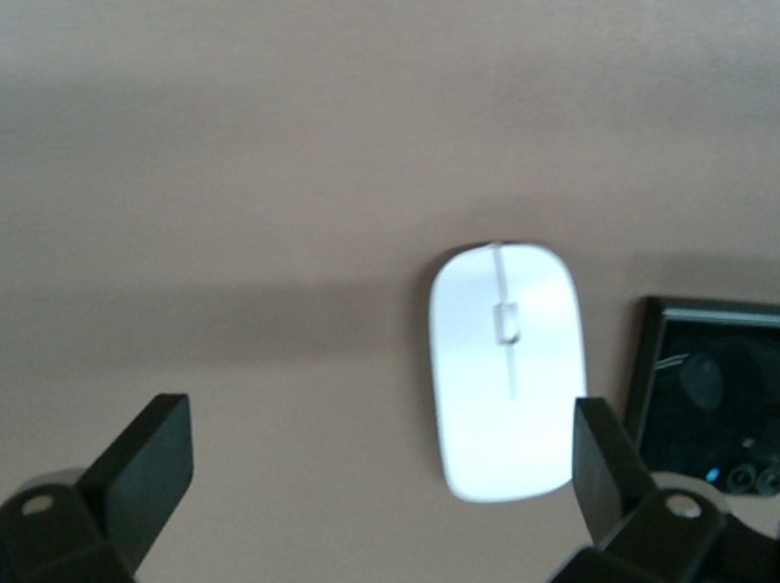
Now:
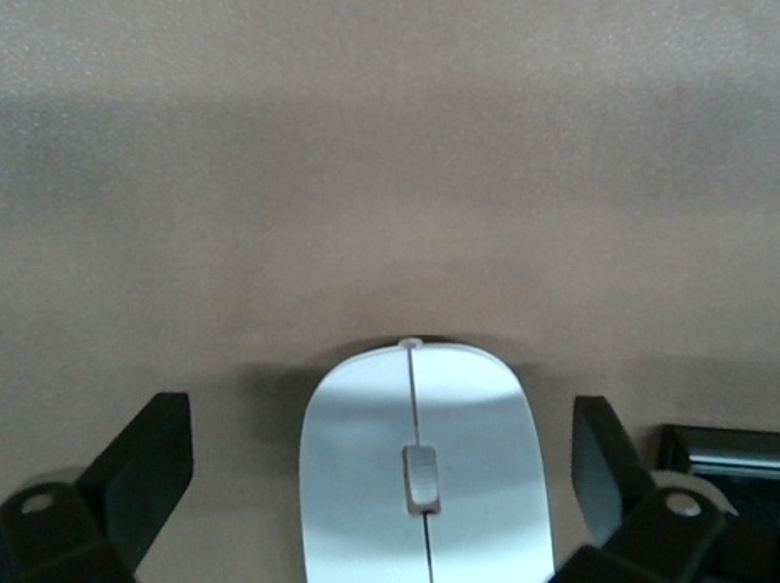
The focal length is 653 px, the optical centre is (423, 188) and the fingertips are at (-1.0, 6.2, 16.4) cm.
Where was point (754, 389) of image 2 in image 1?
[704, 272]
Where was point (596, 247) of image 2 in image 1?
[609, 179]
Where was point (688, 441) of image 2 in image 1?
[663, 303]
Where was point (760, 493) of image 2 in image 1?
[705, 332]
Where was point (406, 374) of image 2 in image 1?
[496, 261]
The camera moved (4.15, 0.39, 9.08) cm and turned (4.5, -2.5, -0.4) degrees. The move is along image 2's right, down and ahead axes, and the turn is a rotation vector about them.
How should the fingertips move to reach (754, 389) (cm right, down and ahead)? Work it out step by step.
Match in image 1: (704, 272)
Lens distortion: small
Corrected for the turn = (704, 272) rotated by (-4.5, 2.5, 0.4) degrees = (742, 329)
Parallax in y = 329 − 389 = -60 px
Pixels from centre = 329 − 188 = 141 px
Depth = (focal length × move down − pixels from centre × move ahead) ÷ parallax = (653 × 0.39 − 141 × 9.08) ÷ (-60) = (254.67 − 1280.28) ÷ (-60) = -1025.61 ÷ (-60) = 17.1 cm
Right of the camera = (x − centre x) × depth ÷ focal length = (754 − 423) × 17.1 ÷ 653 = 8.7 cm
Down from the camera = (y − centre y) × depth ÷ focal length = (389 − 188) × 17.1 ÷ 653 = 5.3 cm
Offset = (right, down, depth) − fingertips = (8.7, 5.3, 17.1) − (-1.0, 6.2, 16.4) = (9.7, -0.9, 0.7) cm
Would closing now pinch that exact spot? no
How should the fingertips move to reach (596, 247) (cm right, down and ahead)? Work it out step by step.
Match in image 1: (609, 179)
Lens distortion: small
Corrected for the turn = (609, 179) rotated by (-4.5, 2.5, 0.4) degrees = (641, 232)
Parallax in x = 641 − 596 = 45 px
Pixels from centre = 641 − 423 = 218 px
Depth = (focal length × move right − pixels from centre × move ahead) ÷ parallax = (653 × 4.15 − 218 × 9.08) ÷ 45 = (2709.95 − 1979.44) ÷ 45 = 730.51 ÷ 45 = 16.2 cm
Right of the camera = (x − centre x) × depth ÷ focal length = (596 − 423) × 16.2 ÷ 653 = 4.3 cm
Down from the camera = (y − centre y) × depth ÷ focal length = (247 − 188) × 16.2 ÷ 653 = 1.5 cm
Offset = (right, down, depth) − fingertips = (4.3, 1.5, 16.2) − (-1.0, 6.2, 16.4) = (5.3, -4.7, -0.2) cm
Would closing now pinch that exact spot? no
